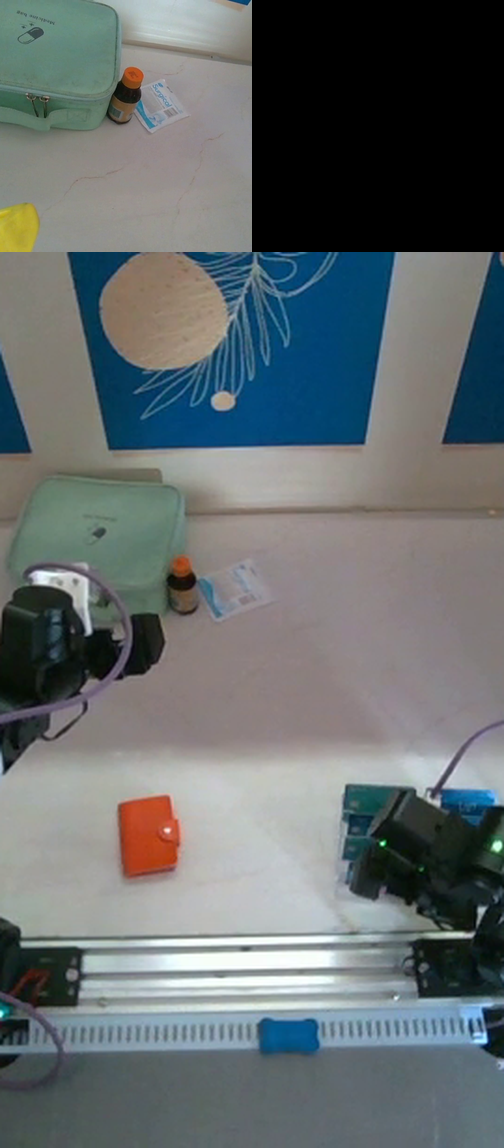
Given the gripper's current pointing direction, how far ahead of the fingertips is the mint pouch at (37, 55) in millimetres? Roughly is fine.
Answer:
About 234 millimeters.
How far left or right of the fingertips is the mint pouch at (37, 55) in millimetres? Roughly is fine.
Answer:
144 millimeters to the left.
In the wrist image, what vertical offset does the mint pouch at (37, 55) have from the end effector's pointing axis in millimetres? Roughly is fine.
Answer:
40 millimeters up.
